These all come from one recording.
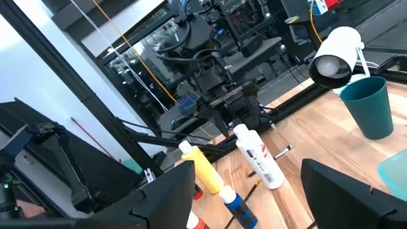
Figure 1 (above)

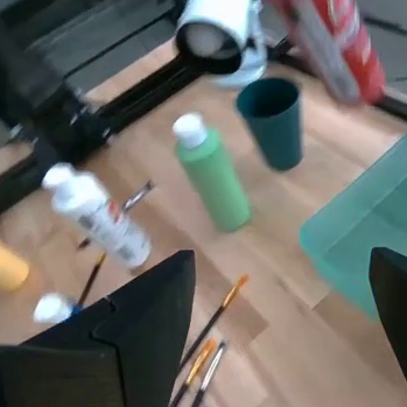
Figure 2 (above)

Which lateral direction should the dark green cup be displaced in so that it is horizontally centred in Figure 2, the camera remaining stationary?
left
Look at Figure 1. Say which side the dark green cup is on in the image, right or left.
right
